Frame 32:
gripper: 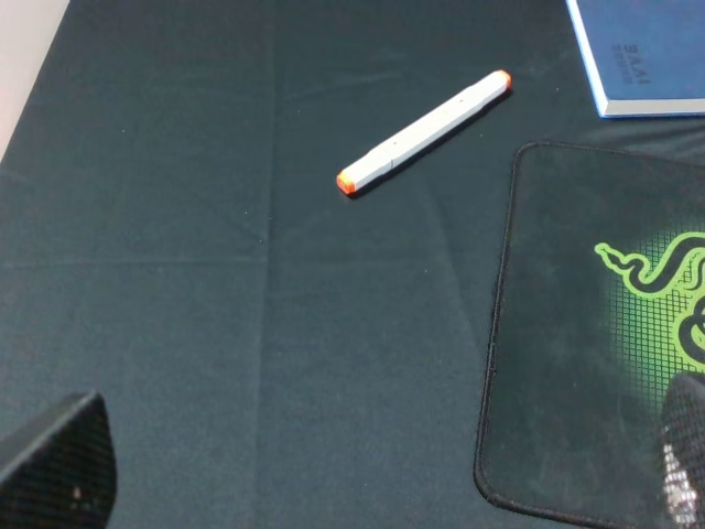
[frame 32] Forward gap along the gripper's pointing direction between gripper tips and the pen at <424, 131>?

For the fingertips to be even with the pen at <424, 131>, the arm must advance 34.6cm.

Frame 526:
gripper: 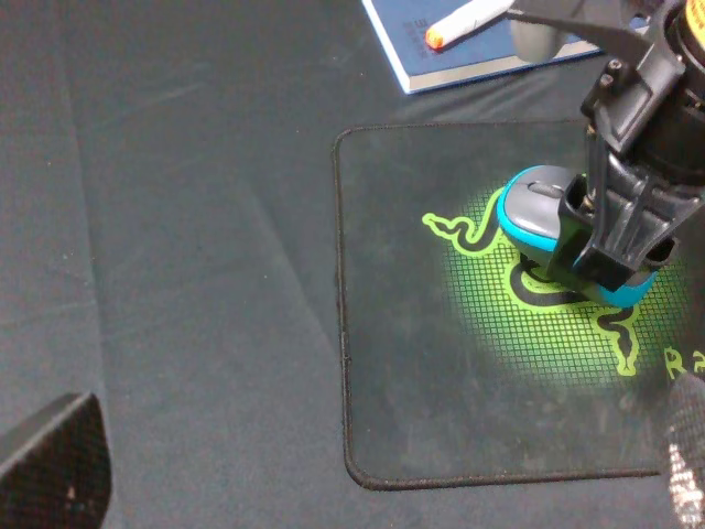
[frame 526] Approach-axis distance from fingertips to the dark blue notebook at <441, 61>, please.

Projected onto the approach axis, the distance from the fingertips to the dark blue notebook at <441, 61> comes to 39.7cm.

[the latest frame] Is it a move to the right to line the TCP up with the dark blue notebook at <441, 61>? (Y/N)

Y

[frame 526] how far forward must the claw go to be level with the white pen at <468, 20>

For the fingertips to be even with the white pen at <468, 20>, the arm must advance 41.7cm.

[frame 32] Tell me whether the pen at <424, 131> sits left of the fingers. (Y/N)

N

